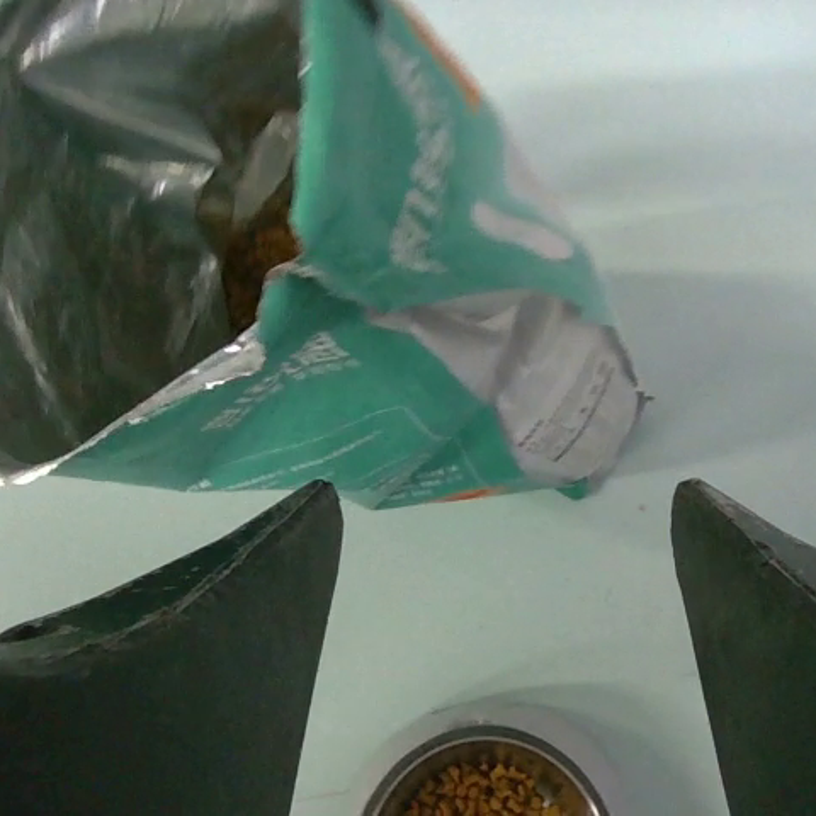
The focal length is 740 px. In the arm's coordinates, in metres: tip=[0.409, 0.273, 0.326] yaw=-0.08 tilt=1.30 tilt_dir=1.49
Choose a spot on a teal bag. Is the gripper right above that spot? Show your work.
Teal bag: at (422, 381)
Where the gripper would land: (496, 651)
Error right in the picture ≈ -0.023 m
Error up in the picture ≈ 0.049 m
Picture right, in the arm's axes = (cos(yaw), sin(yaw)) = (cos(-0.08), sin(-0.08)) = (0.997, -0.080)
Picture up, in the arm's axes = (-sin(yaw), cos(yaw)) = (0.080, 0.997)
Move = error right × picture right + error up × picture up = -0.023 × (0.997, -0.080) + 0.049 × (0.080, 0.997) = (-0.019, 0.051) m
Goal = tip + move = (0.409, 0.273) + (-0.019, 0.051) = (0.390, 0.324) m
Distance to move = √((-0.019)² + 0.051²) = 0.054 m
Lined up (within 0.02 m)? 0.054 ≥ 0.02, so no
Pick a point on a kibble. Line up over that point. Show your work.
Kibble: at (471, 786)
Where the gripper would land: (496, 651)
Error right in the picture ≈ -0.013 m
Error up in the picture ≈ -0.071 m
Picture right, in the arm's axes = (cos(yaw), sin(yaw)) = (cos(-0.08), sin(-0.08)) = (0.997, -0.080)
Picture up, in the arm's axes = (-sin(yaw), cos(yaw)) = (0.080, 0.997)
Move = error right × picture right + error up × picture up = -0.013 × (0.997, -0.080) + (-0.071) × (0.080, 0.997) = (-0.019, -0.070) m
Goal = tip + move = (0.409, 0.273) + (-0.019, -0.070) = (0.390, 0.203) m
Distance to move = √((-0.019)² + (-0.070)²) = 0.073 m
Lined up before moving (within 0.02 m)? 0.073 ≥ 0.02, so no
